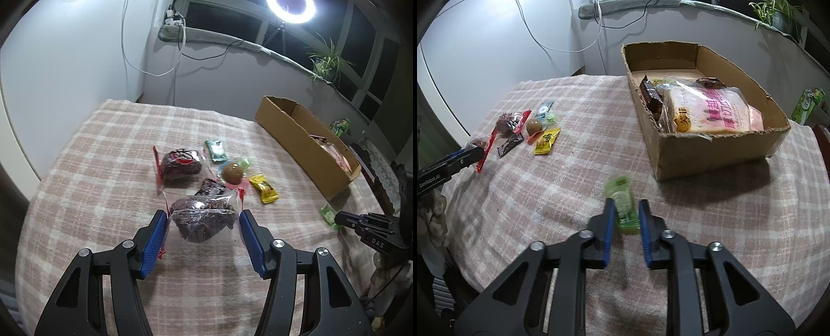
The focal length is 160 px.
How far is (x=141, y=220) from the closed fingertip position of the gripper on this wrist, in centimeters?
6.3

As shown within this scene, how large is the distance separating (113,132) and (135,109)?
7.9cm

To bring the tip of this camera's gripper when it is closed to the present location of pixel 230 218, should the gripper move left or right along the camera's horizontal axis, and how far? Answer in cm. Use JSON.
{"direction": "right", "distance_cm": 1.8}

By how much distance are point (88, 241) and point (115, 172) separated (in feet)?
0.293

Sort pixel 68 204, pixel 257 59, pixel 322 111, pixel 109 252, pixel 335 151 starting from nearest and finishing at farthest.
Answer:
1. pixel 109 252
2. pixel 68 204
3. pixel 335 151
4. pixel 257 59
5. pixel 322 111

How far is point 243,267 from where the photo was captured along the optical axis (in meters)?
0.131

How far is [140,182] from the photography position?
0.173m

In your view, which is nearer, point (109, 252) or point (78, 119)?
point (109, 252)

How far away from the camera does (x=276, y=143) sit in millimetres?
298

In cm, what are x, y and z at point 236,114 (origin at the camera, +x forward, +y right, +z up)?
(74.2, 16.6, 28.7)

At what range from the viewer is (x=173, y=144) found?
0.746 ft

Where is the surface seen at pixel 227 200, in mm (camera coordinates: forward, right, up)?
(112, 17, -20)

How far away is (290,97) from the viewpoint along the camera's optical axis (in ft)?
2.159

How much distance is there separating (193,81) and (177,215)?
0.673m

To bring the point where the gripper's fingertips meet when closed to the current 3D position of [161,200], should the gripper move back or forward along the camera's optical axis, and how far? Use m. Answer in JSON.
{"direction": "forward", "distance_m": 0.033}

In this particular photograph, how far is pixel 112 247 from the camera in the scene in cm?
11.7

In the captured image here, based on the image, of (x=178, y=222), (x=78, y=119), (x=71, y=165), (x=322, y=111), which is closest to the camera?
(x=178, y=222)

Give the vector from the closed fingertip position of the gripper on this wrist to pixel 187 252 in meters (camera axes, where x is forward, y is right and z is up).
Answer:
(0.002, -0.015, -0.039)

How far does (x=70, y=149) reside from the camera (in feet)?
0.575

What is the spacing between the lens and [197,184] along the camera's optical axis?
0.190 meters

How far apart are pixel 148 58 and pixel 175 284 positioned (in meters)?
0.738

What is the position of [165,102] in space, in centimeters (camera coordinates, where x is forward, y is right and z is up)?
(68.8, -18.3, 32.7)

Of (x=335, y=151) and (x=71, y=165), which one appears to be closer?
(x=71, y=165)

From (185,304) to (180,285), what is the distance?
0.019 metres

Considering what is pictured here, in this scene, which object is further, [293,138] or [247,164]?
[293,138]

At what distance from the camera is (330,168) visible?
0.206m

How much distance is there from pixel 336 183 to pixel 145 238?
287 mm
